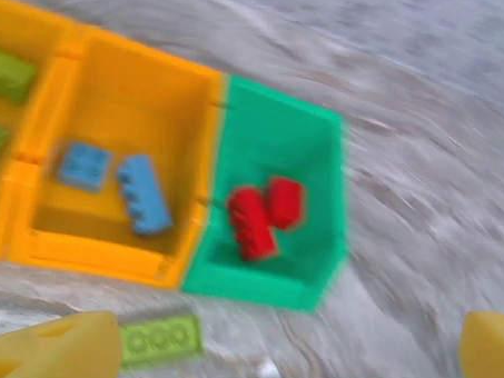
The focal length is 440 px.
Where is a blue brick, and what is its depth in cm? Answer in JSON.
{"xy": [142, 195], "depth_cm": 34.8}
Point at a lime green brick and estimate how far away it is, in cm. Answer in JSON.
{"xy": [160, 341], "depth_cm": 33.6}
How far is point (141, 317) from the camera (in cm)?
34.4
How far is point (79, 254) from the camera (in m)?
0.305
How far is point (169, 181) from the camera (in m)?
0.396
